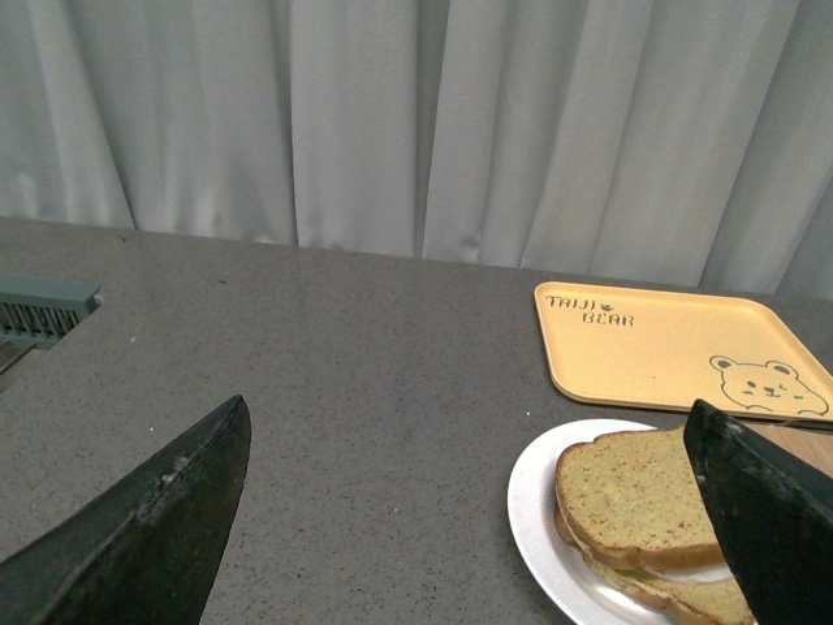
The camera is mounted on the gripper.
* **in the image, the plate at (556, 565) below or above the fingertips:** below
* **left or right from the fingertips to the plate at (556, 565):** right
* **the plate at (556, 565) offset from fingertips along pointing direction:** 13.9 centimetres
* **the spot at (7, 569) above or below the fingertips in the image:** below
